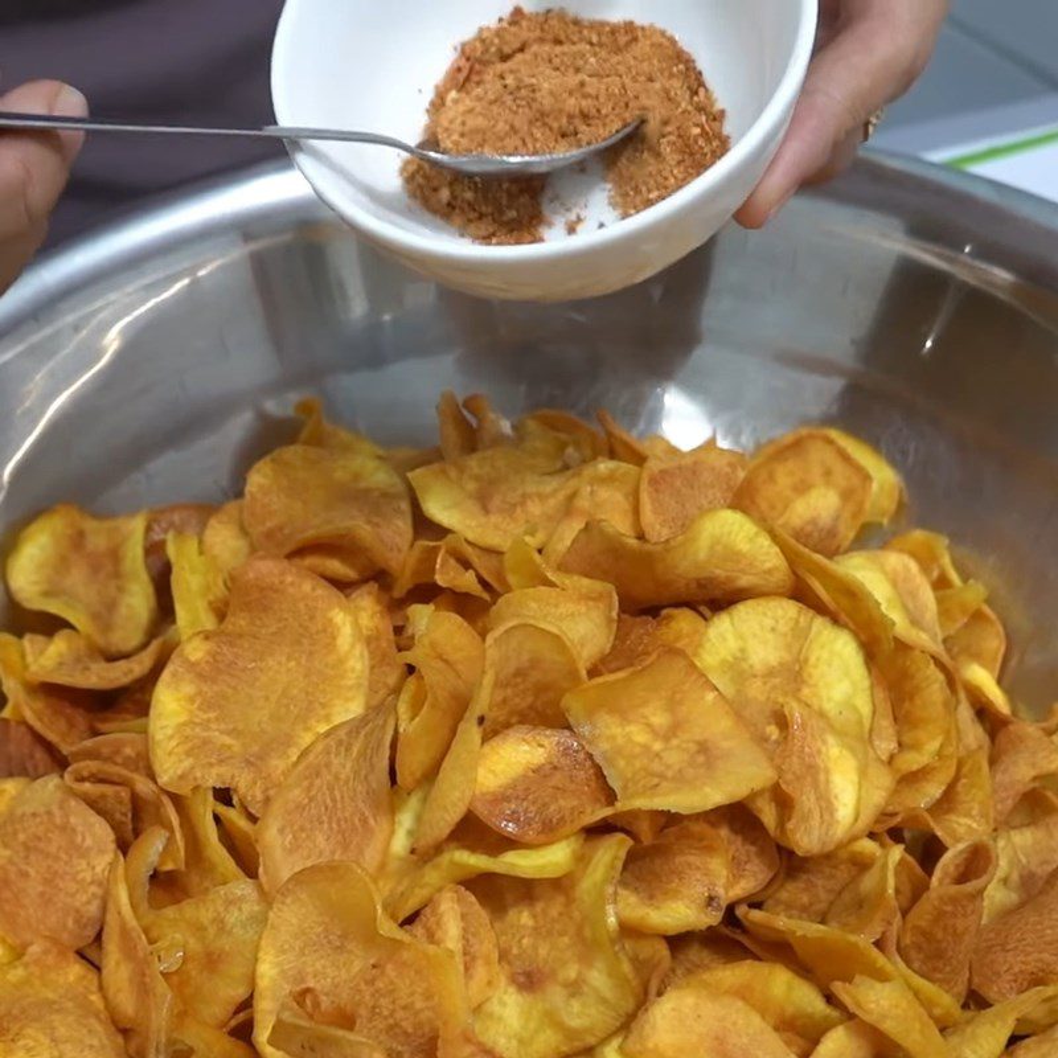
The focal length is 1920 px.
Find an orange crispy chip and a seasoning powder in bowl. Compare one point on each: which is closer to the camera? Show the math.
Orange crispy chip: pixel (258, 685), depth ~ 42.2 cm
Seasoning powder in bowl: pixel (565, 114), depth ~ 36.6 cm
Depths: 36.6 < 42.2
Answer: seasoning powder in bowl
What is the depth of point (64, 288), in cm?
46.5
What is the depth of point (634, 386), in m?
0.494
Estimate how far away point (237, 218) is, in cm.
47.5
